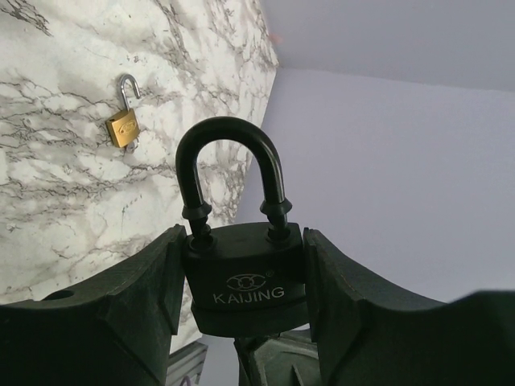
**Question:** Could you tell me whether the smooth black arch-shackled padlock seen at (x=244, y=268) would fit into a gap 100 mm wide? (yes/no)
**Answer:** yes

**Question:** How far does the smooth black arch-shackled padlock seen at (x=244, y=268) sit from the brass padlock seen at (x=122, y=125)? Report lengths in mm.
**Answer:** ~276 mm

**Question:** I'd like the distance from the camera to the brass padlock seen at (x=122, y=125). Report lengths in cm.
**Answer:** ~34.0 cm

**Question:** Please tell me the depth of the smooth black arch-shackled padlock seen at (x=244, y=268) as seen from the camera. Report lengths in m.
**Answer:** ~0.130 m

